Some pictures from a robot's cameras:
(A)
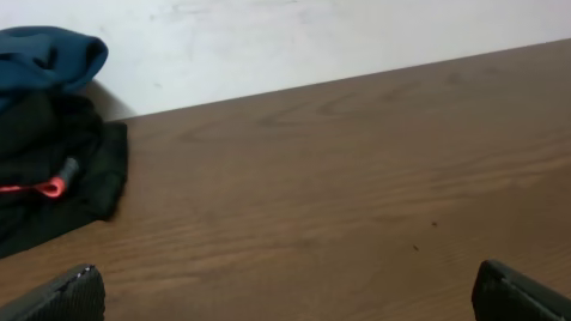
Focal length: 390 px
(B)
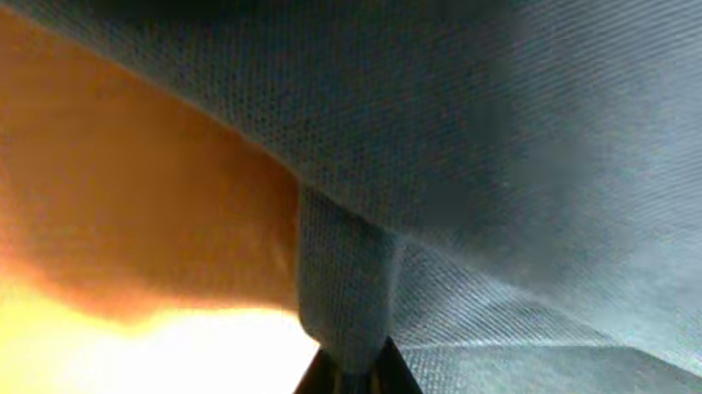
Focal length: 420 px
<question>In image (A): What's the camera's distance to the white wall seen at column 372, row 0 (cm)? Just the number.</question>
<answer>62.6</answer>
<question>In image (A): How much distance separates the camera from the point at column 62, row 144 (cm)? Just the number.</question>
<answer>37.7</answer>
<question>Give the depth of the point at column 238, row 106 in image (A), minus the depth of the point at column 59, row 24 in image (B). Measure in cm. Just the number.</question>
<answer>54.3</answer>
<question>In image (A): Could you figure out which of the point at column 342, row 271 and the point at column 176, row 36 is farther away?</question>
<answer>point at column 176, row 36</answer>
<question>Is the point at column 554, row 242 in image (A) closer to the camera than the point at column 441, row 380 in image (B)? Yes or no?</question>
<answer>No</answer>
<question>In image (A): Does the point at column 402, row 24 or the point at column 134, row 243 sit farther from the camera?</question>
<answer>point at column 402, row 24</answer>
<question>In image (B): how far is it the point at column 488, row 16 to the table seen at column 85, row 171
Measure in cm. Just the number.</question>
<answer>7.8</answer>
